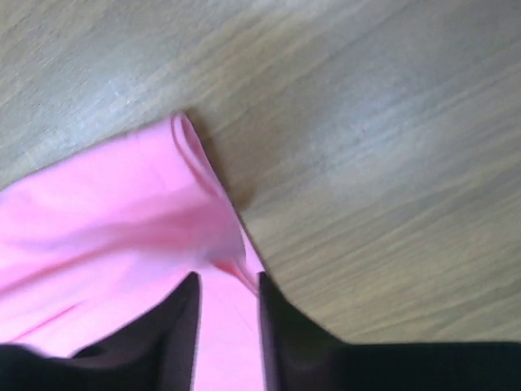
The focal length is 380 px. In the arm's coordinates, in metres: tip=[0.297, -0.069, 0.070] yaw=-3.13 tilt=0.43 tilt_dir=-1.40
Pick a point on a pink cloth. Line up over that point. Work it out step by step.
Pink cloth: at (58, 261)
Where the gripper would land: (237, 220)
Error right in the picture: about -0.106 m
Error up in the picture: about -0.029 m
Picture right, in the arm's axes = (cos(yaw), sin(yaw)) = (cos(-3.13), sin(-3.13)) = (-1.000, -0.012)
Picture up, in the arm's axes = (-sin(yaw), cos(yaw)) = (0.012, -1.000)
Move = error right * picture right + error up * picture up = -0.106 * (-1.000, -0.012) + (-0.029) * (0.012, -1.000) = (0.106, 0.030) m
New position = tip + move = (0.297, -0.069) + (0.106, 0.030) = (0.403, -0.039) m
Distance to move = sqrt(0.106^2 + 0.030^2) = 0.110 m
Already lined up (within 0.02 m)? 0.110 >= 0.02, so no
